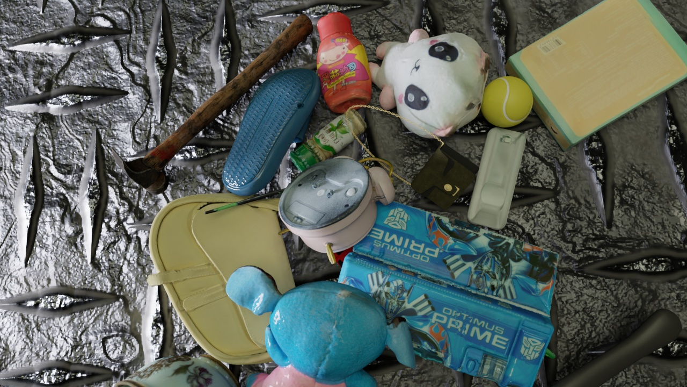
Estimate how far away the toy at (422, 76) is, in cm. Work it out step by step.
Edge pixels: (369, 67), (489, 67)
True size across the view ≈ 15.8 cm
Apparent size = 489 - 369 = 120 px
Focal length ≈ 490 px
Depth = focal length · true size / apparent size = 490 · 15.8 / 120 = 64.5 cm
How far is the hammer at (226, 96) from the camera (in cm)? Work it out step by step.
Edge pixels: (121, 167), (312, 29)
True size across the view ≈ 32.2 cm
Apparent size = √((312 - 121)² + (167 - 29)²) = 236 px
Depth = focal length · true size / apparent size = 490 · 32.2 / 236 = 66.9 cm
